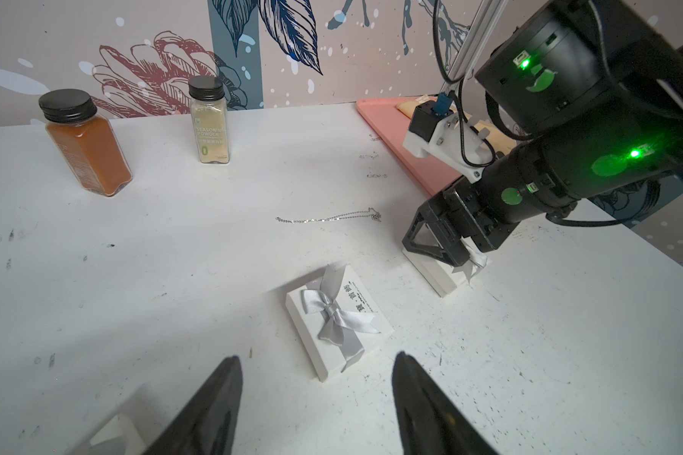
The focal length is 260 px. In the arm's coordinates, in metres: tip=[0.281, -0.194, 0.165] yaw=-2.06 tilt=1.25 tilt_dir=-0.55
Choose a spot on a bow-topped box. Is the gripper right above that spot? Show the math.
Bow-topped box: at (338, 322)
Going straight down, the gripper lands at: (284, 431)
Gap right in the image: about 0.038 m
Gap up in the image: about 0.065 m
Image right, in the arm's axes = (cos(yaw), sin(yaw)) = (cos(-2.06), sin(-2.06)) = (-0.470, -0.883)
Image up, in the arm's axes = (-sin(yaw), cos(yaw)) = (0.883, -0.470)
Move = gap right * image right + gap up * image up = 0.038 * (-0.470, -0.883) + 0.065 * (0.883, -0.470) = (0.040, -0.064) m
Target = tip + move = (0.281, -0.194) + (0.040, -0.064) = (0.321, -0.258) m
Length of the move = sqrt(0.040^2 + (-0.064)^2) = 0.075 m
Lined up (within 0.02 m)? 0.075 >= 0.02, so no
